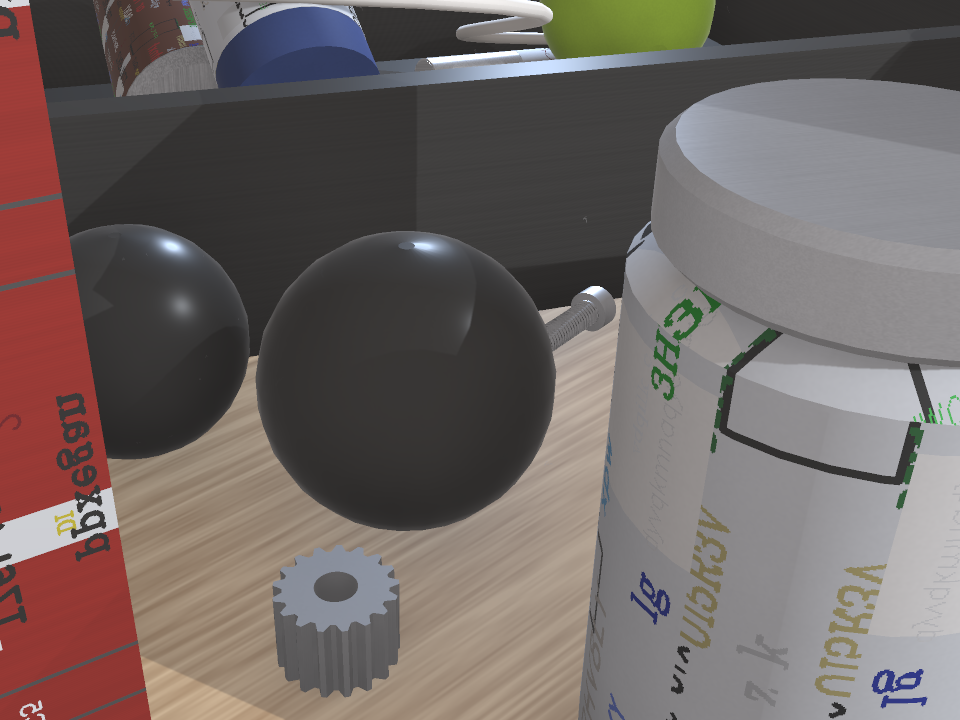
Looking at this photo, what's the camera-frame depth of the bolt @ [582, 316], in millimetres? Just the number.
339
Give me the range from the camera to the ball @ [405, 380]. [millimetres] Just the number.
227
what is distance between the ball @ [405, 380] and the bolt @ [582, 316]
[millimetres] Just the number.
122
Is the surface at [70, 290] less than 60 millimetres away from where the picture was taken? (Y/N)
N
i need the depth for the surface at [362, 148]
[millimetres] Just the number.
311
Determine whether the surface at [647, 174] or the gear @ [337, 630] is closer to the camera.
gear @ [337, 630]
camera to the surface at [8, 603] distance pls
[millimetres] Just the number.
151
